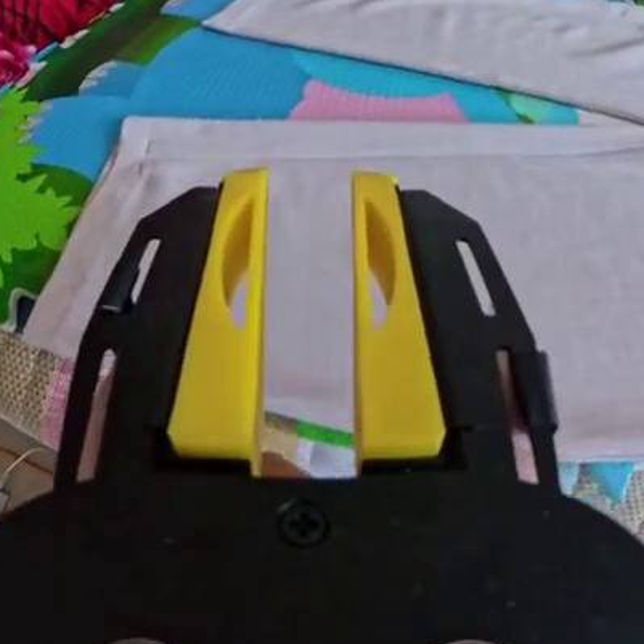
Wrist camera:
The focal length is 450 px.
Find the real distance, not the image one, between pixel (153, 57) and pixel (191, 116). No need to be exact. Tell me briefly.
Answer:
Looks like 116 mm.
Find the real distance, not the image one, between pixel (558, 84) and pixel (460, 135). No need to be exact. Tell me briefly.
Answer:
Looks like 147 mm.
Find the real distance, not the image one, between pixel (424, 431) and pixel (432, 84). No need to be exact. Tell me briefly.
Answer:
Looks like 374 mm.
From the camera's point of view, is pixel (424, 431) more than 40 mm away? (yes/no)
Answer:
Yes
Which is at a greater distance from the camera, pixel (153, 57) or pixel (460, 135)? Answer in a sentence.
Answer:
Pixel (153, 57) is further.
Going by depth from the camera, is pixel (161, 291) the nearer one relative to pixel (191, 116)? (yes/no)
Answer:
Yes
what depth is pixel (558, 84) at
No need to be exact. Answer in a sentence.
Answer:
Its depth is about 357 mm.
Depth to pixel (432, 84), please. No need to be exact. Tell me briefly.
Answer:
Roughly 358 mm.
